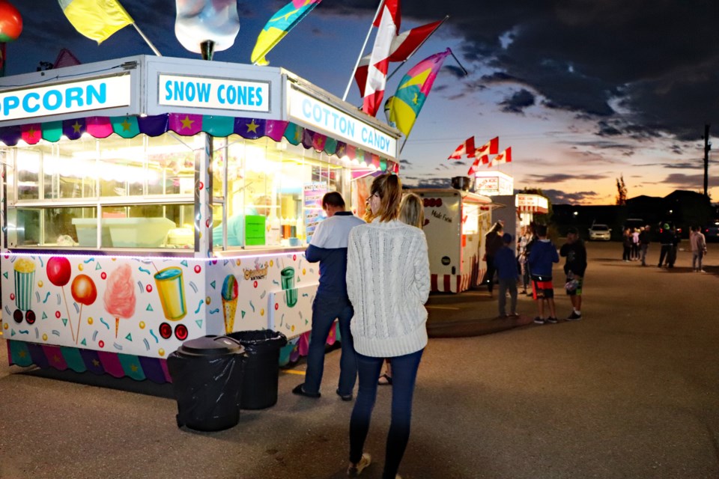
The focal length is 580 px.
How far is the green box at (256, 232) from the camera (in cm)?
688.3
